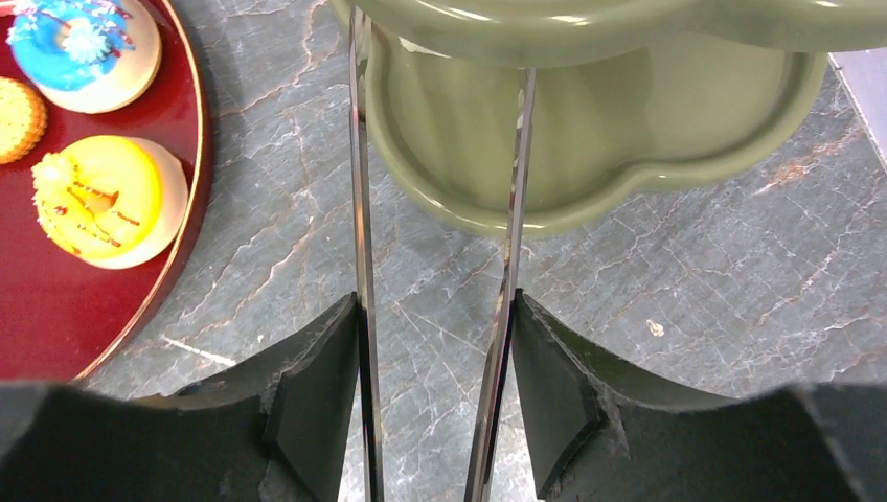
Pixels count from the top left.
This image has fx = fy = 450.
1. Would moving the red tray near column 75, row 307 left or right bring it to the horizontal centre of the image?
right
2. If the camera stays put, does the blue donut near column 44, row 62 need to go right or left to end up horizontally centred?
right
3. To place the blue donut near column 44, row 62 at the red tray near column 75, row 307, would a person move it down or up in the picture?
down
